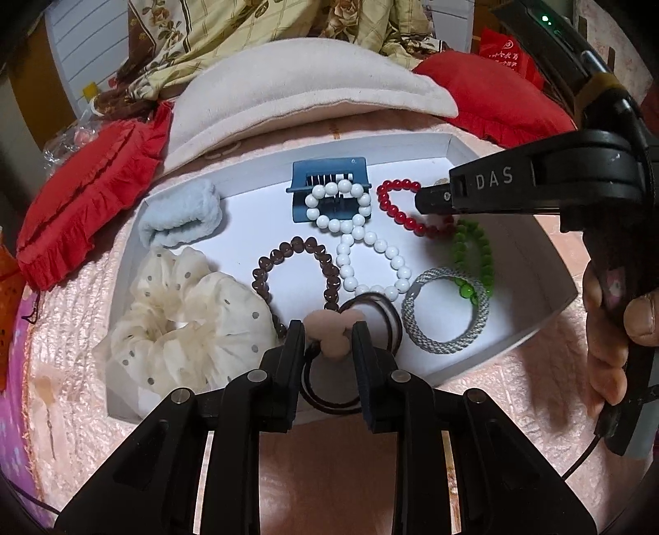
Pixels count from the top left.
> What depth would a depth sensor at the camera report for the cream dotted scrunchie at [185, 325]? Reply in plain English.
Approximately 13.2 cm.
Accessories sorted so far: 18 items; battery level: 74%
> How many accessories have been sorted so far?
18 items
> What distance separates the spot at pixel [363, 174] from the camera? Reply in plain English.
I'd estimate 19.6 cm.
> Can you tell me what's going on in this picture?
Black gripper jaws hover over a shallow white box of bracelets and hair accessories on a pink cover, while a hand holds another gripper marked DAS at the right.
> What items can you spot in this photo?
There are beaded bracelets, a cream dotted scrunchie, a fuzzy pale blue band, a blue hair clip, dark hair ties, a silvery ring-shaped band, a white tray, cushions and black grippers.
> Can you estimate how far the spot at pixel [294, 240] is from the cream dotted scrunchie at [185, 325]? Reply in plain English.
It's about 9.5 cm.
